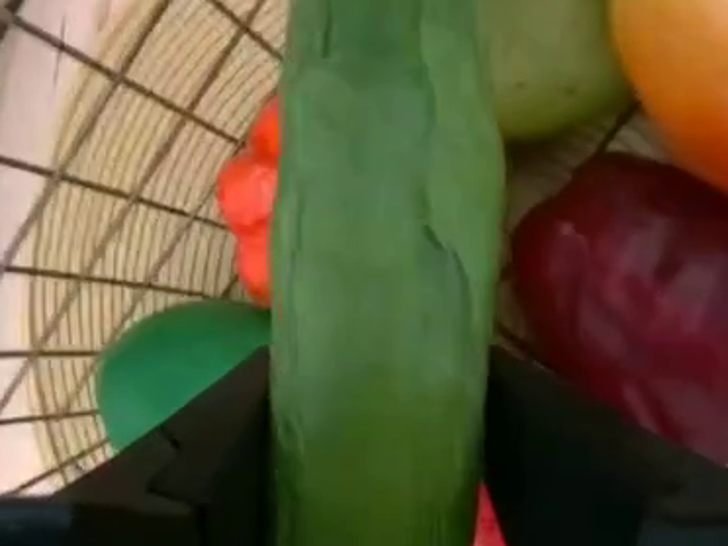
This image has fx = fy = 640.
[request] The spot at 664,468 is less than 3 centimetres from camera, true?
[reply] no
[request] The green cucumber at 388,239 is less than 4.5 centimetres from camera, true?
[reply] no
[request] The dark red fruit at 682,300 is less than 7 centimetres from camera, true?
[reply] no
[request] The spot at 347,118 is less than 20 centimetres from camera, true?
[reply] yes
